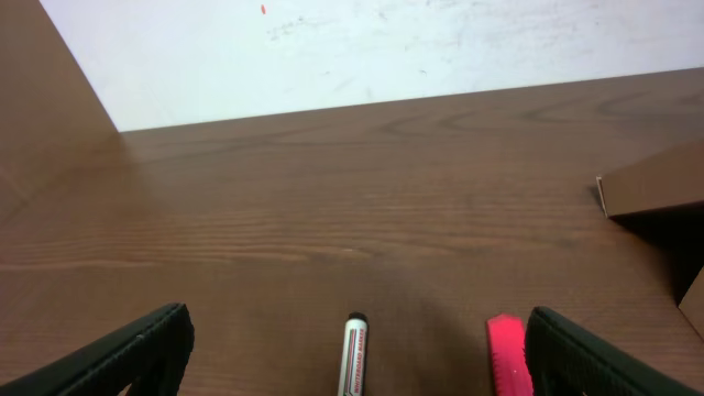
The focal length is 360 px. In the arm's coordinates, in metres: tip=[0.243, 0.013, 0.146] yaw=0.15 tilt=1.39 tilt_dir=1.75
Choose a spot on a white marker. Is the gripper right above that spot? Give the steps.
White marker: at (355, 367)
Where the gripper would land: below the picture
Error right in the picture ≈ -0.019 m
Error up in the picture ≈ 0.066 m
Picture right, in the arm's axes = (cos(yaw), sin(yaw)) = (cos(0.15), sin(0.15)) = (0.989, 0.149)
Picture up, in the arm's axes = (-sin(yaw), cos(yaw)) = (-0.149, 0.989)
Move = error right · picture right + error up · picture up = -0.019 · (0.989, 0.149) + 0.066 · (-0.149, 0.989) = (-0.029, 0.062) m
Goal = tip + move = (0.243, 0.013) + (-0.029, 0.062) = (0.214, 0.075) m
Distance to move = √((-0.029)² + 0.062²) = 0.068 m
Lined up (within 0.02 m)? 0.068 ≥ 0.02, so no
